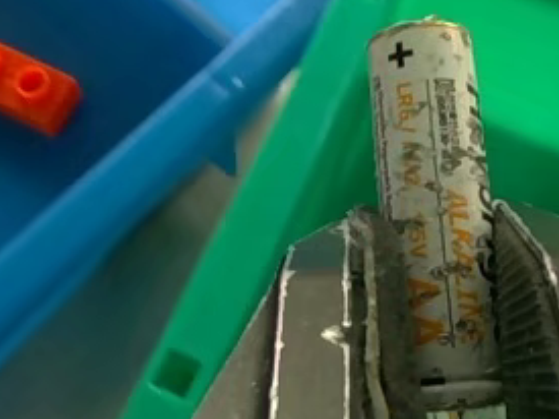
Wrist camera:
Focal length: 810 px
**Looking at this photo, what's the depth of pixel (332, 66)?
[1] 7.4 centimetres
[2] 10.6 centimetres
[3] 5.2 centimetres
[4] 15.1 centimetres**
[4] 15.1 centimetres

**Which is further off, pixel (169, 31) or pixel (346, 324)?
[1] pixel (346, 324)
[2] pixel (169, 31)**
[2] pixel (169, 31)

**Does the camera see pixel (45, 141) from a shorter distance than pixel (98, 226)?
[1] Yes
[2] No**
[2] No

